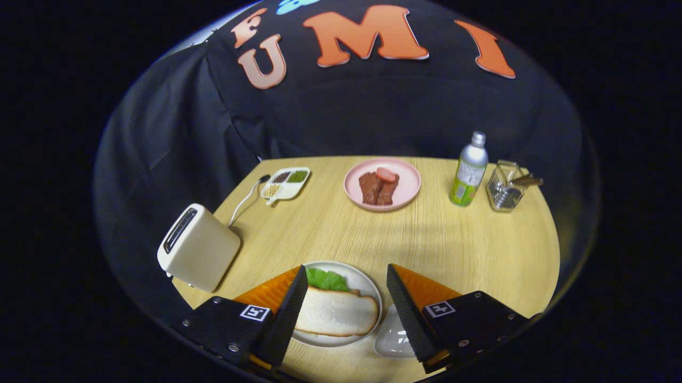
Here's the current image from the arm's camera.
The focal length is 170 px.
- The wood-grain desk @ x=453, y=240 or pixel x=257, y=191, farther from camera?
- pixel x=257, y=191
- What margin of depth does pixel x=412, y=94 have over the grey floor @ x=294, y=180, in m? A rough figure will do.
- I don't see the grey floor anywhere in the frame.
